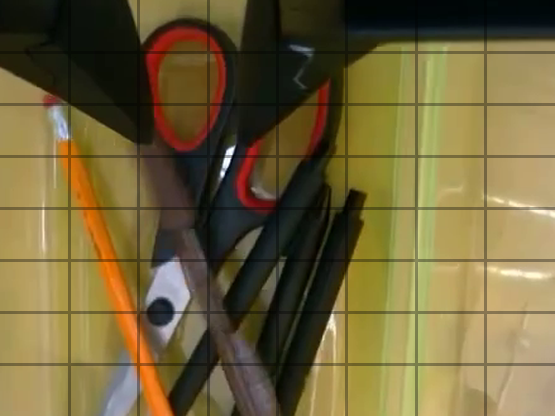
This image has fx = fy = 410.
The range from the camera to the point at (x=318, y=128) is 14.2cm.
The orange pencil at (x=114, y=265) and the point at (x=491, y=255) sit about 13.4cm from each other.
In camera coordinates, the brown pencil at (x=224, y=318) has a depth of 14.3cm.
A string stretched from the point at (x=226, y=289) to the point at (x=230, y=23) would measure 9.8cm.
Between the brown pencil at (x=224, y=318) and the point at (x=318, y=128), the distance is 7.3cm.
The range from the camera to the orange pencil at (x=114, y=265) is 14.6cm.
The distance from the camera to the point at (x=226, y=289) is 15.4cm.
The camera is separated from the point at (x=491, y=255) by 15.0cm.
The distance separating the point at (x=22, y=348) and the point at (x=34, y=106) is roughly 10.4cm.
